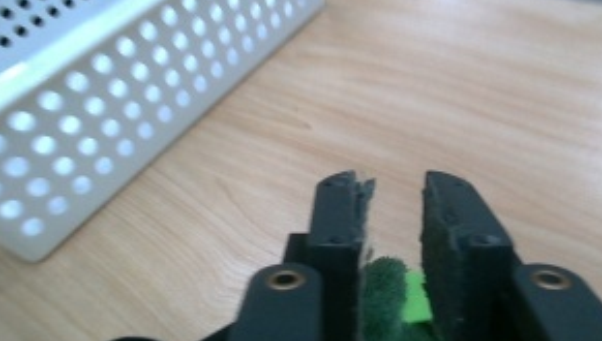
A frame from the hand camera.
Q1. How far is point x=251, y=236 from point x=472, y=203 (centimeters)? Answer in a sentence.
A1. Point x=251, y=236 and point x=472, y=203 sit about 15.7cm from each other.

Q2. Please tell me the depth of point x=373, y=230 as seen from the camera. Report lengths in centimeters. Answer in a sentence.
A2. The distance between the lens and point x=373, y=230 is 21.5cm.

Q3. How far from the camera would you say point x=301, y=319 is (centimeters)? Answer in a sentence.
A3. Point x=301, y=319 sits 6.3cm from the camera.

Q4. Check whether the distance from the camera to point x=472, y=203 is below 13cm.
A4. Yes

